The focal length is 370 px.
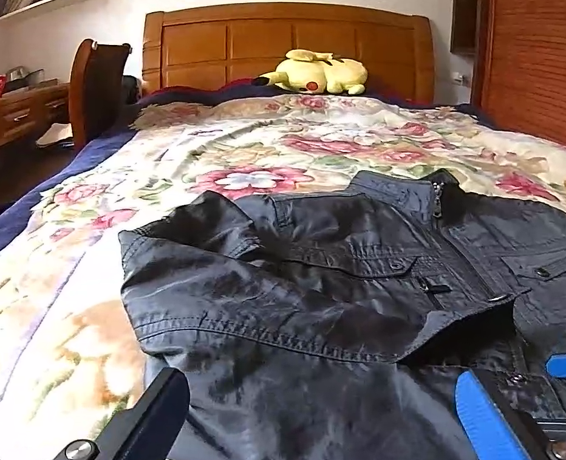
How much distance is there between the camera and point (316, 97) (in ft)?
4.94

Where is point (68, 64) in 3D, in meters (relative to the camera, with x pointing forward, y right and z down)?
(1.557, -1.098, -0.868)

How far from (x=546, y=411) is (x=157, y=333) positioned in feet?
0.87

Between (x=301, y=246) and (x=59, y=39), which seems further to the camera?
(x=59, y=39)

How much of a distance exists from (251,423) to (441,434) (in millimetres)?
106

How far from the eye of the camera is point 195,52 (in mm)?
1572

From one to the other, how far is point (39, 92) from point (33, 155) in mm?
332

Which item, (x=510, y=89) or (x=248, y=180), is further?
(x=510, y=89)

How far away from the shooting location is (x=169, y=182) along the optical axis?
64.9cm

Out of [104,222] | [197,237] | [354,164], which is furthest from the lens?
[354,164]

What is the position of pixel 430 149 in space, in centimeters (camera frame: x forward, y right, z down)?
(92.7, 38.2, -22.2)

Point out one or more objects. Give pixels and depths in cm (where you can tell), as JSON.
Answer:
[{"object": "wooden headboard", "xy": [289, 37], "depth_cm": 162.3}, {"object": "dark navy jacket", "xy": [331, 293]}, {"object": "floral bedspread", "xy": [222, 159], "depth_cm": 78.0}, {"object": "yellow plush toy", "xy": [319, 72], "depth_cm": 153.9}]

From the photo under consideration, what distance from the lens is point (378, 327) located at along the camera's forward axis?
0.25 m

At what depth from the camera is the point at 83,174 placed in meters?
0.74

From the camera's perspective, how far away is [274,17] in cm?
158.7

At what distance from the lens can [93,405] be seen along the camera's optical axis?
211 mm

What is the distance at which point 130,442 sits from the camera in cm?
7.2

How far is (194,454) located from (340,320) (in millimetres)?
129
